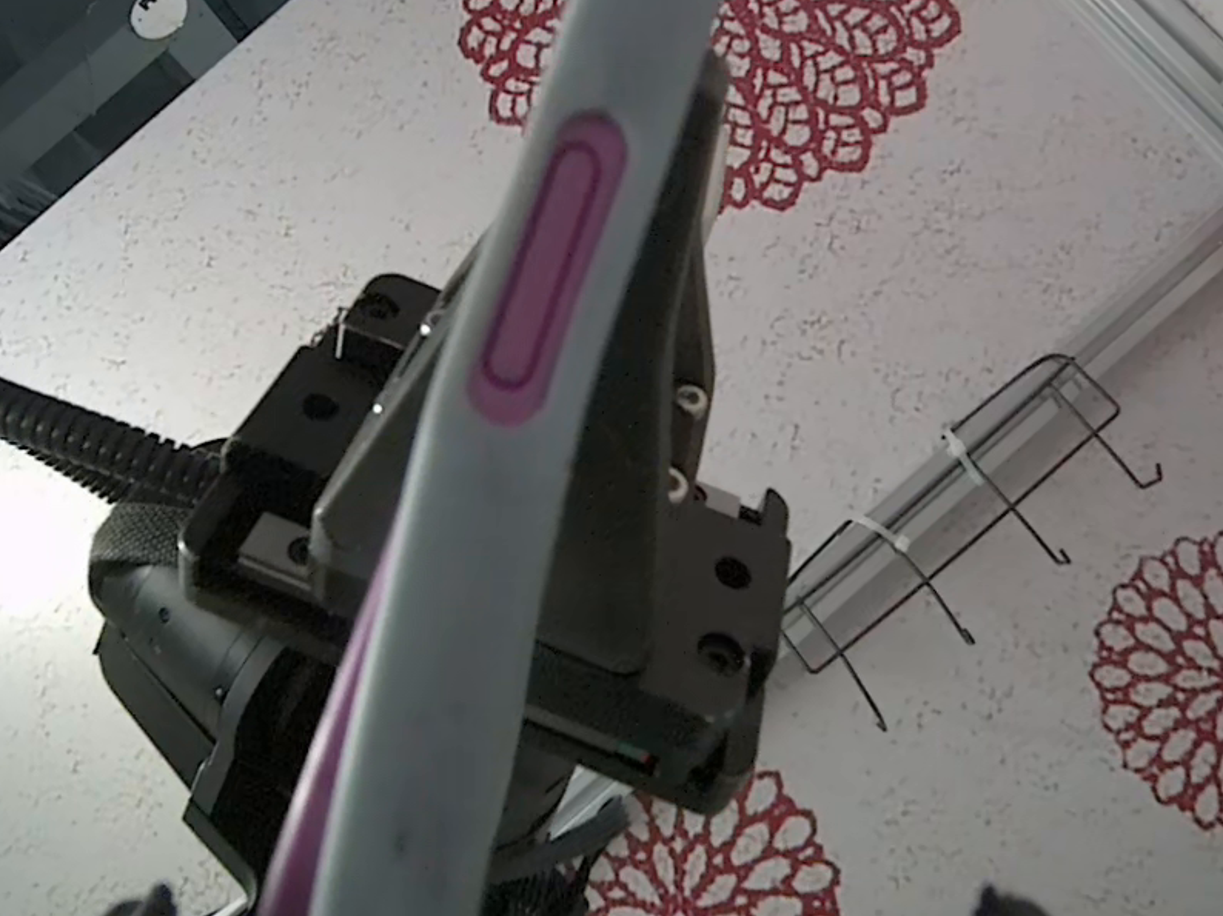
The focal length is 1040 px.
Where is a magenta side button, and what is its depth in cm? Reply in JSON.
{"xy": [583, 168], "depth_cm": 7.2}
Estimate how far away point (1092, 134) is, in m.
0.71
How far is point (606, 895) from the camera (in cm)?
66.2
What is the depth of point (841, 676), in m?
0.67
